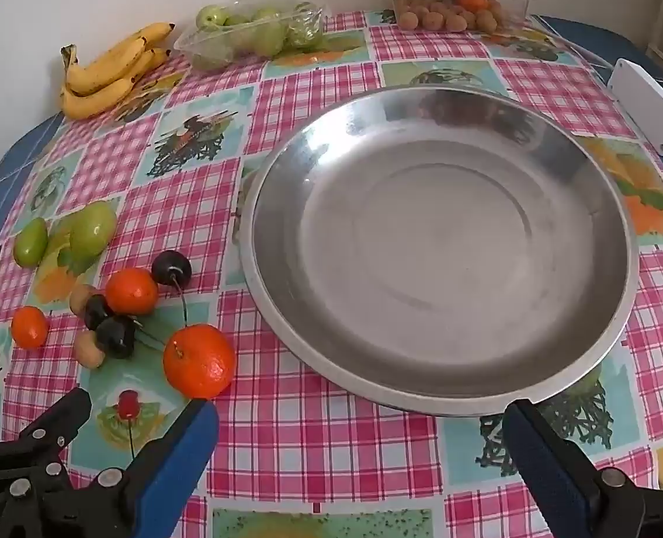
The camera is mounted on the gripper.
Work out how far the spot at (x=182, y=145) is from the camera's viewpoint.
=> 32.1cm
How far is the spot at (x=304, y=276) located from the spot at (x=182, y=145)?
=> 21.6cm
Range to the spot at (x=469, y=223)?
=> 21.6cm
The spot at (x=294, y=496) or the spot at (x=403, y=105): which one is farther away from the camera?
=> The spot at (x=403, y=105)
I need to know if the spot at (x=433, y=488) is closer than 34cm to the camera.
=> Yes
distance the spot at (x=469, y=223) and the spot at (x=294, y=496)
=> 19.0cm
